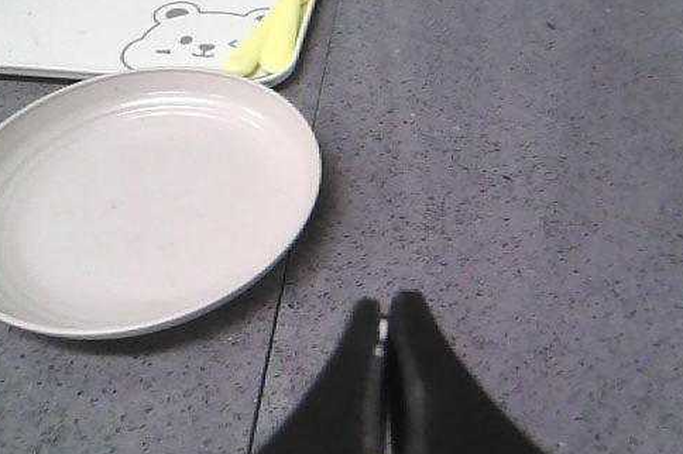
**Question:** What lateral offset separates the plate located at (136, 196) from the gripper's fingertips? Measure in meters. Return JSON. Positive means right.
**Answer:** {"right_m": -0.149}

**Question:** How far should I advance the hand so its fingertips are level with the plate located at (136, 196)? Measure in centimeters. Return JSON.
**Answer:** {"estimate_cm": 27.4}

